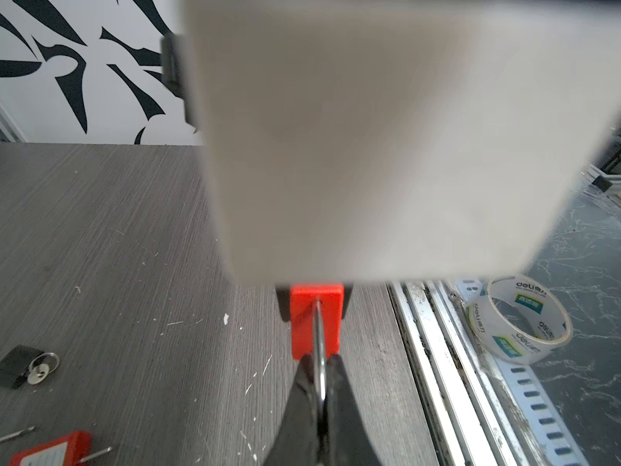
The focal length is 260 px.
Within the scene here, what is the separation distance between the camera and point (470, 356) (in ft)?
0.981

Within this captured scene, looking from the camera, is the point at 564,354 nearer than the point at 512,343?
No

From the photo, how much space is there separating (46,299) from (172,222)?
0.531 feet

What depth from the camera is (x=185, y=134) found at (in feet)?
2.019

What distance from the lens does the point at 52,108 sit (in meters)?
0.554

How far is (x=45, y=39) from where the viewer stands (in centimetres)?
47.5

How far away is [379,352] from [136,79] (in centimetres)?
64.7

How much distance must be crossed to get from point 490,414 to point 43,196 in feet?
2.247

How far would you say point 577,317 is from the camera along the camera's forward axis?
33.4 centimetres

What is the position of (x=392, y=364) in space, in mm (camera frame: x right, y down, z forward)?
(92, 137, 295)

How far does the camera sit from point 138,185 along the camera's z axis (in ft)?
1.544

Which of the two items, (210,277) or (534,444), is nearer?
(534,444)

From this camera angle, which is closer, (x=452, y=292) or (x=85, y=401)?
(x=85, y=401)

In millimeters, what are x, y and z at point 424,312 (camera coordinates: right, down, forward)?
(148, 95, 335)

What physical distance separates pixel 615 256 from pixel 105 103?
98.7 cm

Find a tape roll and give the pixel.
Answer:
(519,319)

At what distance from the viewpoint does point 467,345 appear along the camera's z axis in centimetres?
30.7

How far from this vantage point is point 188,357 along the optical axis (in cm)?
28.9
